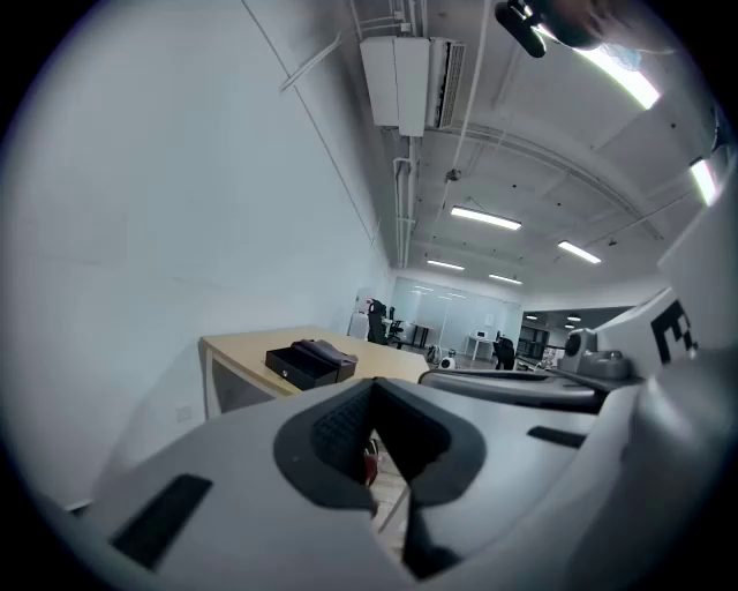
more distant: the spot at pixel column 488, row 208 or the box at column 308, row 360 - the spot at pixel column 488, row 208
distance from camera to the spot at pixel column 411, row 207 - 2.45 metres
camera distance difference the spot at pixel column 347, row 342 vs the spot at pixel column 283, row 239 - 0.19 metres
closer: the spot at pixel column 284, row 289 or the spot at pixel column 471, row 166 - the spot at pixel column 284, row 289
